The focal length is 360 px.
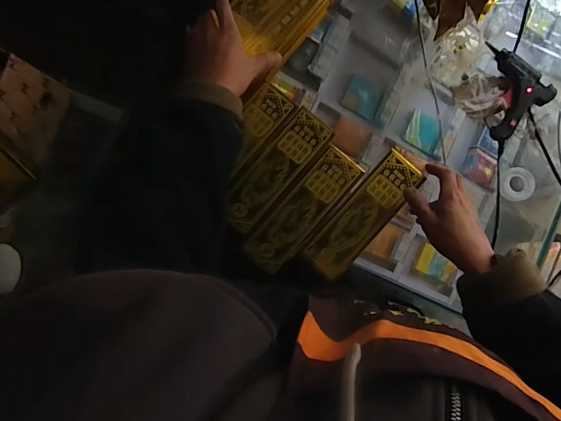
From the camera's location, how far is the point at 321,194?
0.490 meters

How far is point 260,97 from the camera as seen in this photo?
20.02 inches

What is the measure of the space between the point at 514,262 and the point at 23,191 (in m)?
0.542

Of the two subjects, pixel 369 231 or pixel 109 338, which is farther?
pixel 369 231

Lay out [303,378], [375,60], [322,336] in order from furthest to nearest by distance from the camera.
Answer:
[375,60] > [322,336] > [303,378]

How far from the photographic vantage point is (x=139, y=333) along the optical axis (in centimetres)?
24.0

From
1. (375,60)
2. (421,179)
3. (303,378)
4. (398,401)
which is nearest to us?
(398,401)

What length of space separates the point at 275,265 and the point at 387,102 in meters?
0.359

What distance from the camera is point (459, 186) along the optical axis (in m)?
0.437

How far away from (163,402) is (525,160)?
73.8cm

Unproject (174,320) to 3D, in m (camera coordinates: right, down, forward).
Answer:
(-0.072, 0.075, 0.249)

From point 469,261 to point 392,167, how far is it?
16.3 cm

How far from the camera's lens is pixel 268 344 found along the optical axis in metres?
0.276

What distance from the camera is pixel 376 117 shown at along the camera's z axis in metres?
0.624

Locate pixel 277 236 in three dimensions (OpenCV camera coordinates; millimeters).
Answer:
(-2, 35, 490)

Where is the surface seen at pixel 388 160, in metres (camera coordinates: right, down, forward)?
(0.150, -0.069, 0.485)

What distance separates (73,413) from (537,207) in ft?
2.557

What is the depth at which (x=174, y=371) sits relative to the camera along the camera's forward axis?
23.1 cm

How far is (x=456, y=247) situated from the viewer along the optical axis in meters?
0.399

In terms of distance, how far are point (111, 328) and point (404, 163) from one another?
0.399 meters

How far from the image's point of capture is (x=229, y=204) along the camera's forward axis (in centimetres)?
49.5

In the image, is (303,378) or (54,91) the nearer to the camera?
(303,378)

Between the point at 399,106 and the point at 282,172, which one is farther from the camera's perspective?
the point at 399,106
